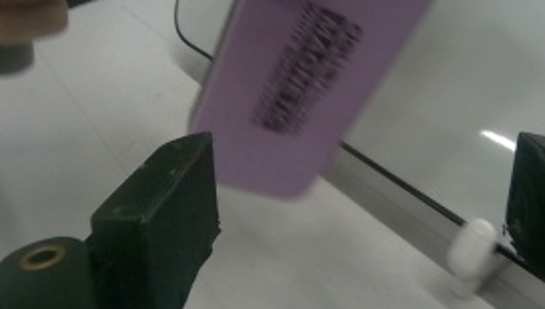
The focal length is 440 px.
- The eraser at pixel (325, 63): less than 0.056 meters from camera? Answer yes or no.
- No.
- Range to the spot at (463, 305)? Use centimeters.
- 16.7 centimeters.
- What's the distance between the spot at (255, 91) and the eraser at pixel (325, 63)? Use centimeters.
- 2.3 centimeters.
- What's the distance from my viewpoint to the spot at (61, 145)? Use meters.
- 0.315 meters.
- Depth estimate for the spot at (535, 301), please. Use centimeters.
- 16.0 centimeters.
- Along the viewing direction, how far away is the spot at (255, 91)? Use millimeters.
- 135 millimeters.
